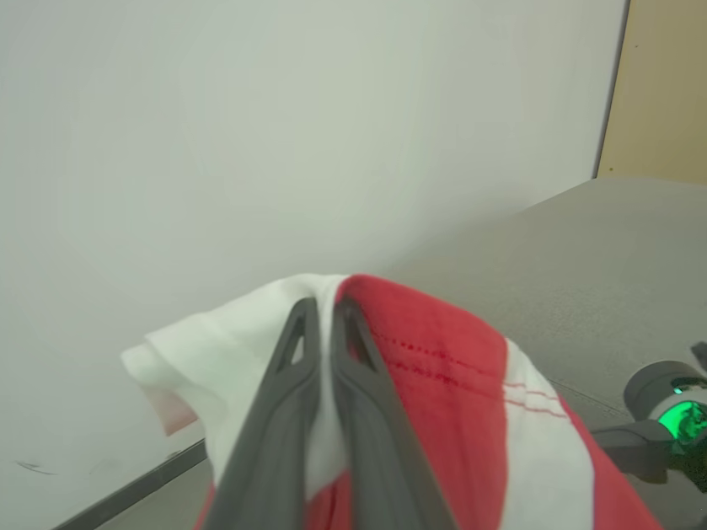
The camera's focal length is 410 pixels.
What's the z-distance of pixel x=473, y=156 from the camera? About 112.1 centimeters
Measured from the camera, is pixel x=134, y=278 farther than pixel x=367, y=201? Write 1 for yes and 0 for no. 0
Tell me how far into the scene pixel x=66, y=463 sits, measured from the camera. About 60.5 centimeters
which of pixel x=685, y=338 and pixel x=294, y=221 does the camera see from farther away Pixel x=294, y=221
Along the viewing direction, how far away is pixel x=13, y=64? About 43.1 centimeters
